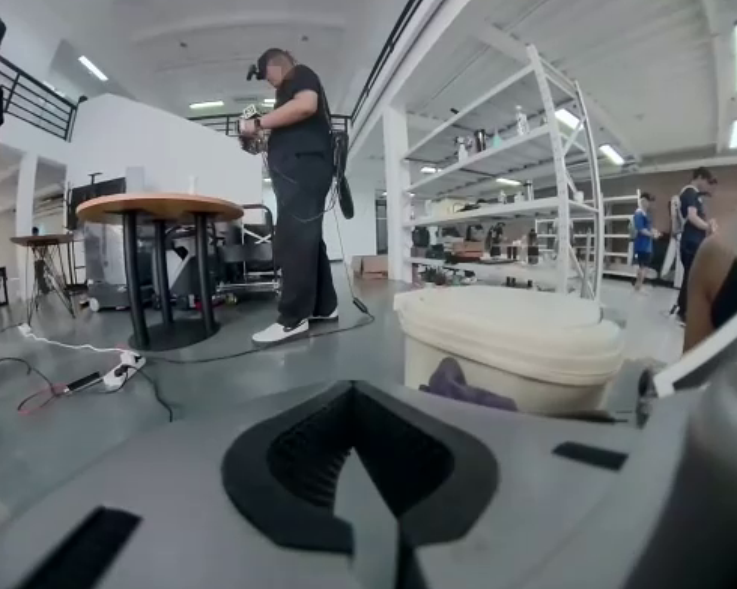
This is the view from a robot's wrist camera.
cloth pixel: (462, 388)
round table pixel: (158, 208)
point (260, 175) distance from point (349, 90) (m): 4.34
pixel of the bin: (512, 347)
